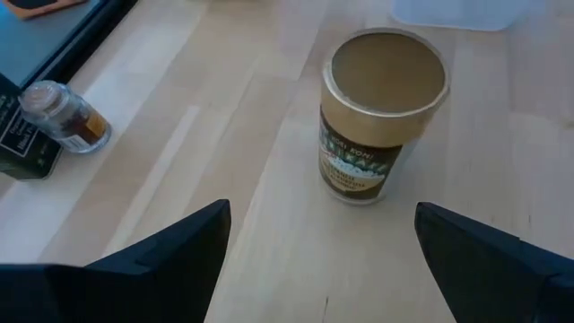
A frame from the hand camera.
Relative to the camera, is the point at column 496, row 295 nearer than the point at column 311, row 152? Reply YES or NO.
YES
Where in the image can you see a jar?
column 377, row 117
